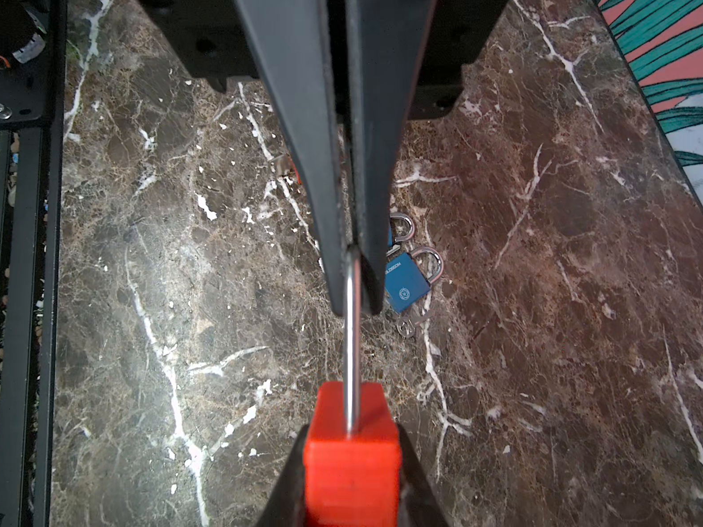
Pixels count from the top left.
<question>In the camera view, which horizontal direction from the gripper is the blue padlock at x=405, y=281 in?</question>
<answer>right</answer>
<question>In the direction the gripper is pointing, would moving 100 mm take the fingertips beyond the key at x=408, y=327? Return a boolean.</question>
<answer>false</answer>
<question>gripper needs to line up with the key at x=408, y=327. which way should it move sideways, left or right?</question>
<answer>right</answer>
